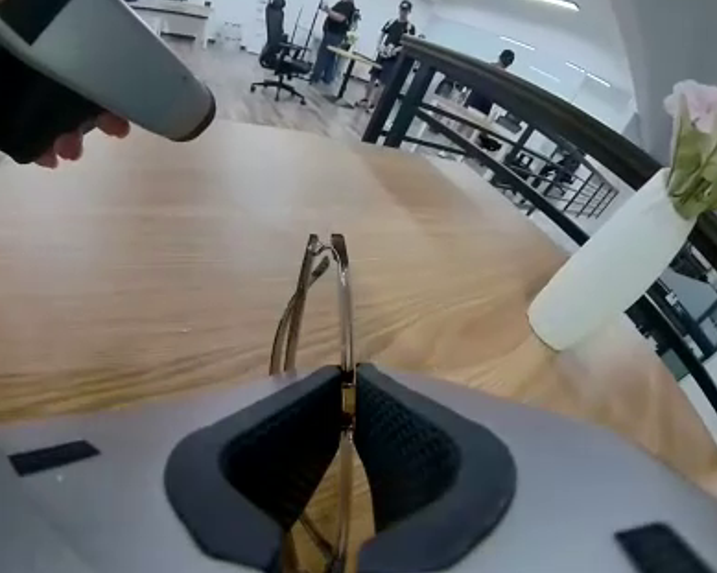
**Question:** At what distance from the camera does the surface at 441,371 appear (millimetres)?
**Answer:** 193 mm

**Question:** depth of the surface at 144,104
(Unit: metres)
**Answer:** 0.062 m

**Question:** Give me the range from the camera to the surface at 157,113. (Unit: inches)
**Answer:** 2.6 in

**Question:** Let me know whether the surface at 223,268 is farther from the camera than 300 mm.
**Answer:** Nope

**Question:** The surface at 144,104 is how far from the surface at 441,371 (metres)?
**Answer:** 0.215 m

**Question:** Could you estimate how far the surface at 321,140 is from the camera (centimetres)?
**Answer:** 37.7 cm

